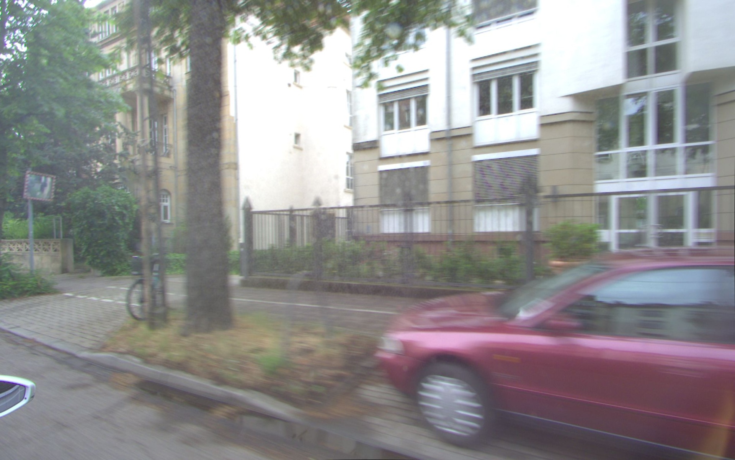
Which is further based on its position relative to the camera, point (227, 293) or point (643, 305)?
point (227, 293)

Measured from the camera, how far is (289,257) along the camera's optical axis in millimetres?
10002

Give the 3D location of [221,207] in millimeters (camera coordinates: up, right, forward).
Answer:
(408, -2082, 5356)

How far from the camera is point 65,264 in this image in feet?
51.6

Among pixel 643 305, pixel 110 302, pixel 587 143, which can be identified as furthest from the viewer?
pixel 587 143

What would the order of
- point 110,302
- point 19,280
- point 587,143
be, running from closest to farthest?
point 110,302
point 19,280
point 587,143

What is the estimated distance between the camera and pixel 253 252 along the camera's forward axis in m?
10.6

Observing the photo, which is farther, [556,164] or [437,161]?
[437,161]

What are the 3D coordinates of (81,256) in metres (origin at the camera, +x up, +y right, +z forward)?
(-0.82, -12.59, 16.50)

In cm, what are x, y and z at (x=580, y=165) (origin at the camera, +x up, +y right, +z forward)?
(219, 674, 1191)

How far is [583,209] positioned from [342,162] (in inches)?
582

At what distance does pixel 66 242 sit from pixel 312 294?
43.9 feet

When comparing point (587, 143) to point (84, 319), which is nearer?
point (84, 319)

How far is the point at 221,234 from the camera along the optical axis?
532 centimetres

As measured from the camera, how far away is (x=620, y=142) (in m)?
12.6

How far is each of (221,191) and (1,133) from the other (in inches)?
384

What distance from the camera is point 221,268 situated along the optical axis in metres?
5.27

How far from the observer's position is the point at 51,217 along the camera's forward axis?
19.5m

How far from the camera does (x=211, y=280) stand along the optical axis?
16.9 ft

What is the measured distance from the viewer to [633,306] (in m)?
3.49

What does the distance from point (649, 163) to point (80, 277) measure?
69.2ft

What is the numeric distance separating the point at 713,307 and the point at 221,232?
17.1 ft

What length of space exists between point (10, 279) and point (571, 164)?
16.3m
